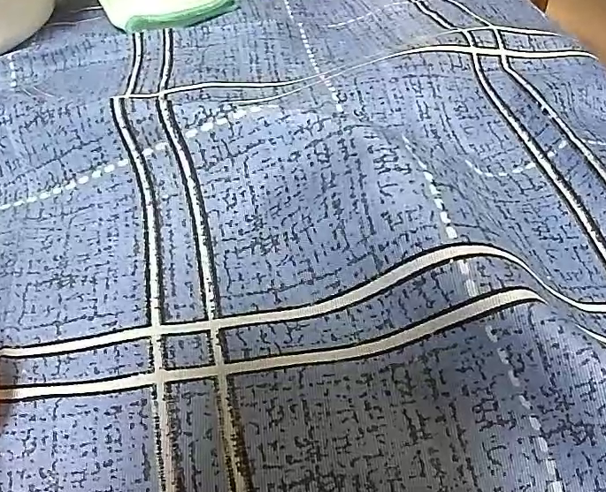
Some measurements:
whats closer to the camera the surface at <446, 37> or the surface at <252, 480>
The surface at <252, 480>
I'm trying to tell which is farther from the camera, the surface at <598, 420> or the surface at <78, 46>.
The surface at <78, 46>
What's the distance from my viewpoint to the surface at <127, 387>, in cm?
Approximately 12.9cm
Estimate how far the surface at <127, 387> lies from the surface at <446, 37> in the physical scene. Use cm.
Approximately 21.1cm
camera to the surface at <142, 43> distance pls
Use cm.
Approximately 26.8cm
Tell me how far into the scene the surface at <367, 35> sits, measured from the camera. Use cm.
Approximately 27.6cm
